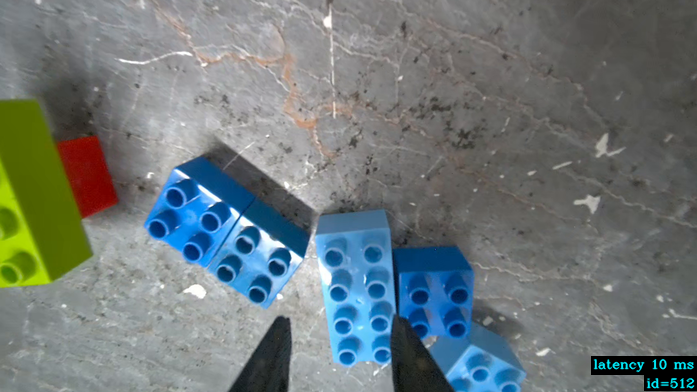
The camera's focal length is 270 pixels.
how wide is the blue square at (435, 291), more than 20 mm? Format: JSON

{"value": true}

